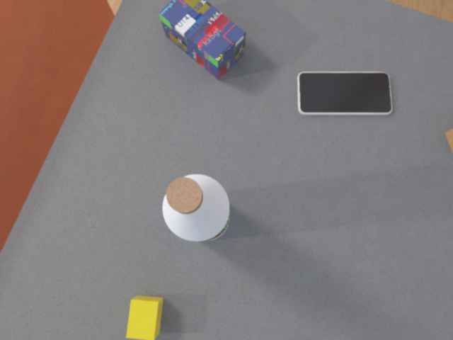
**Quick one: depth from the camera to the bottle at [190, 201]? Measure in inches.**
12.1

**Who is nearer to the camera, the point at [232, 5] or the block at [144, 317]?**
block at [144, 317]

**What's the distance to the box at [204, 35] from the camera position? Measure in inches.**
23.1

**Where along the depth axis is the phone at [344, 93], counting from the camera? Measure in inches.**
24.9

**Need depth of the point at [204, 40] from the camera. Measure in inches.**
23.0

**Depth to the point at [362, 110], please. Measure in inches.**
24.7

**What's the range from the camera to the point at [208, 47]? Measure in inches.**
23.0

